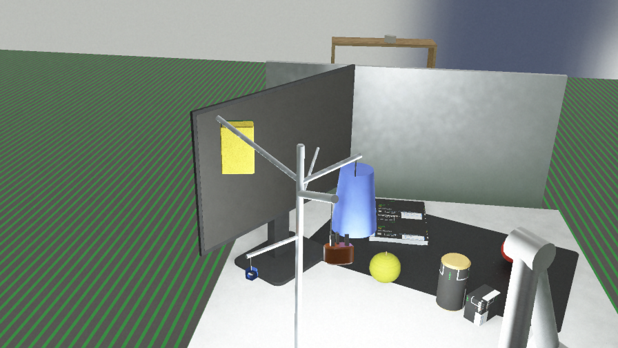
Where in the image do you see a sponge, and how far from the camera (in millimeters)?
(236, 148), 1018 millimeters

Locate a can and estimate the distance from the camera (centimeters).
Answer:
(453, 282), 132.9 centimeters

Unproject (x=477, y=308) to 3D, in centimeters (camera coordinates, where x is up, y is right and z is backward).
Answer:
(-29.6, 37.2, -130.7)

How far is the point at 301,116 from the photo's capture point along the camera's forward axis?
1.44 metres

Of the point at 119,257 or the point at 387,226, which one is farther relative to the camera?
the point at 119,257

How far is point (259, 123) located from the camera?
1.33 m

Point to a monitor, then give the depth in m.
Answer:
[270, 188], 1.427 m

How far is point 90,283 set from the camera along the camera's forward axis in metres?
2.51

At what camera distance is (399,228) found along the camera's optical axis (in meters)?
1.68

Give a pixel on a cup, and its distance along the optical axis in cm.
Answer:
(355, 201), 98.2 cm

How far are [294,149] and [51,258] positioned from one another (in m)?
1.72

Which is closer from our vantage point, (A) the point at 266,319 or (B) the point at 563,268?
(A) the point at 266,319

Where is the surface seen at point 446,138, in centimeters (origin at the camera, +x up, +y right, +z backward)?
(12.0, 46.6, -200.5)

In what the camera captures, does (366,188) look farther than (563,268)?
No

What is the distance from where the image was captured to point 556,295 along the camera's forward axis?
1430mm

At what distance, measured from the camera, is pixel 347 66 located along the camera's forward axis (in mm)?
1530

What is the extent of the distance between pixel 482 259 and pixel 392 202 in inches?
13.96

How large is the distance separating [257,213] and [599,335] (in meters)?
0.81

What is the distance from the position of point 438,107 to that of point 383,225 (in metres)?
0.50

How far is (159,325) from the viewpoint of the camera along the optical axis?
89.19 inches

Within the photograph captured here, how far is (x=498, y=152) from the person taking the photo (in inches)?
78.90
